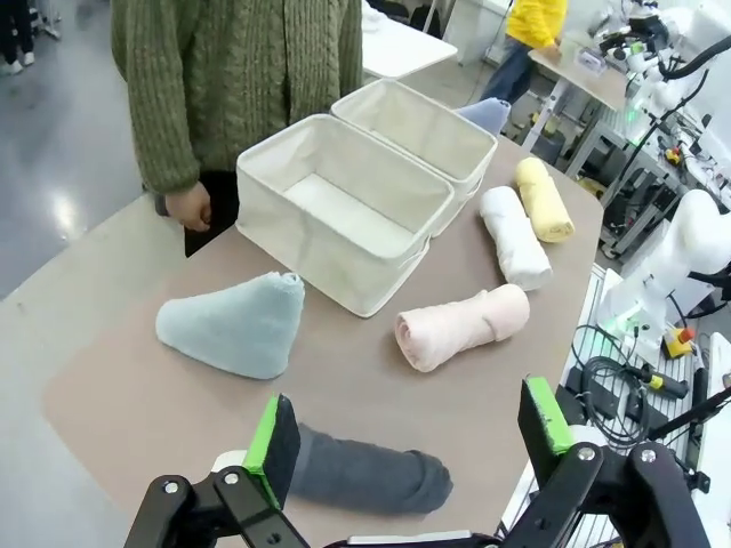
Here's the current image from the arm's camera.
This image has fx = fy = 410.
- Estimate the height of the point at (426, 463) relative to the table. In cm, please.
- about 7.3 cm
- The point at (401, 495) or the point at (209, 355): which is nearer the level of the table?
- the point at (209, 355)
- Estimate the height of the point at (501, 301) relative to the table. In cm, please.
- about 7.8 cm
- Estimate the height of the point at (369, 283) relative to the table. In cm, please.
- about 8.2 cm
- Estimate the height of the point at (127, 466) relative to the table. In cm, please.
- about 0.0 cm
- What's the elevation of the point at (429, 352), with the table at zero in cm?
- about 6.0 cm
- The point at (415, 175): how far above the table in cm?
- about 12.0 cm
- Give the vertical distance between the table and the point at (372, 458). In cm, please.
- about 7.7 cm
